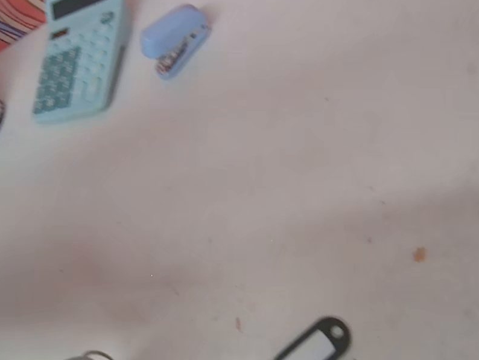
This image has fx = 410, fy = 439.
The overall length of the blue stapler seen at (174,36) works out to 6.2cm.
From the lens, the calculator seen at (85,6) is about 45.2cm away.
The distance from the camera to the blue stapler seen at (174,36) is 36.6cm.
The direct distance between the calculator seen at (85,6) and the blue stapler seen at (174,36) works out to 15.1cm.
